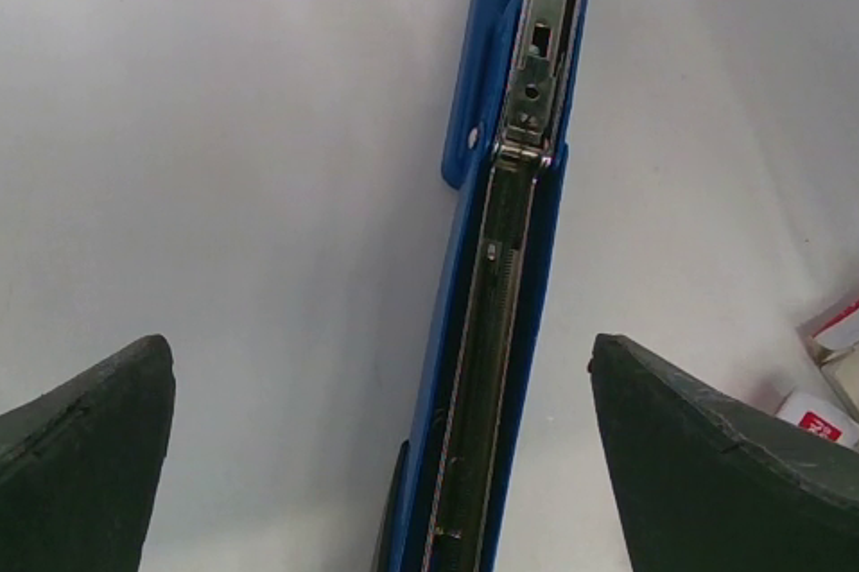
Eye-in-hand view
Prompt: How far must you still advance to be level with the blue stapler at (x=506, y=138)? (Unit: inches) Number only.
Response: 2.7

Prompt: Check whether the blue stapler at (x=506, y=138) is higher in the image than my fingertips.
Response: yes

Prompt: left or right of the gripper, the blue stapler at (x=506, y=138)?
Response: right

